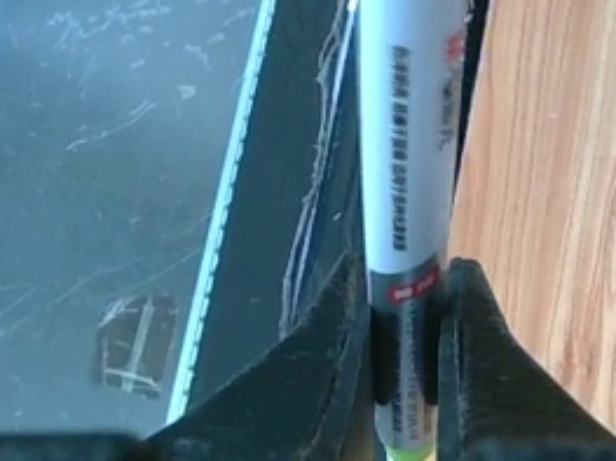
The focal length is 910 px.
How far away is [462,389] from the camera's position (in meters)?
0.09

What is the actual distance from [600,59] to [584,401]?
4.84 inches

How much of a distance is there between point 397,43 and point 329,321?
0.138 feet

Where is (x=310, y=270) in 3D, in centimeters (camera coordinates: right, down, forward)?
(0.2, 1.6, 39.1)

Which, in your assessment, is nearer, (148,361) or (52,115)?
(148,361)

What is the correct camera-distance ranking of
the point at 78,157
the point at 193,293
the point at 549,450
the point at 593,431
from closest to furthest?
the point at 549,450
the point at 593,431
the point at 193,293
the point at 78,157

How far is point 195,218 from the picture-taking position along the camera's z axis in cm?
45.2

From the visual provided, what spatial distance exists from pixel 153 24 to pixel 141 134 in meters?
0.07

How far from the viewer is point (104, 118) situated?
1.723ft

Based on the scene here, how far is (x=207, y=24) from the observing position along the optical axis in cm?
48.3

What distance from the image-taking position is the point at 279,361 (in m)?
0.10

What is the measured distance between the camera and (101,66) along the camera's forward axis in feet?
1.77

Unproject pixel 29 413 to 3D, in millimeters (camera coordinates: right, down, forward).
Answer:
(-140, 92, 502)

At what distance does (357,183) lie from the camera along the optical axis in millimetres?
397

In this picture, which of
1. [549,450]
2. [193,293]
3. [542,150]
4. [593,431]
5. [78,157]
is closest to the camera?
[549,450]

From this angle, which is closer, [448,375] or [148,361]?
[448,375]

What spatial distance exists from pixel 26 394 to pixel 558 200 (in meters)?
0.31

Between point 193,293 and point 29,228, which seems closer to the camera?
point 193,293

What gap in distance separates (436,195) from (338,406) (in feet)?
0.09

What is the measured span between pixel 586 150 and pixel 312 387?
24.6 cm

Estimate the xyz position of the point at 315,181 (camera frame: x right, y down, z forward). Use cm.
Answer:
(0.4, -2.2, 40.2)

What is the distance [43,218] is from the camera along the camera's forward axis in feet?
1.77

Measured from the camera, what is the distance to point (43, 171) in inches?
21.76
